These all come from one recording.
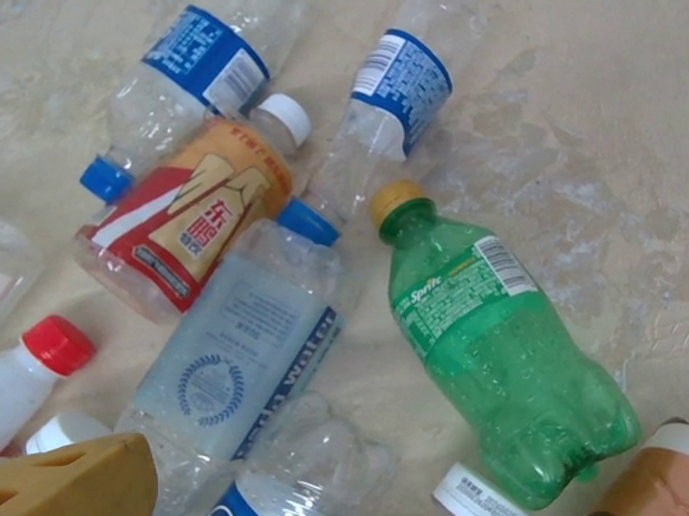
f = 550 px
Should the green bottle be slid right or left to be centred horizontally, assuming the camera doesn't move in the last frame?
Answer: left
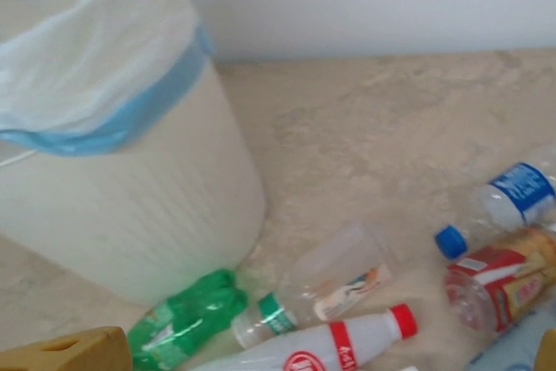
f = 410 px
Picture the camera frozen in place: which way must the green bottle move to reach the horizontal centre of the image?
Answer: right
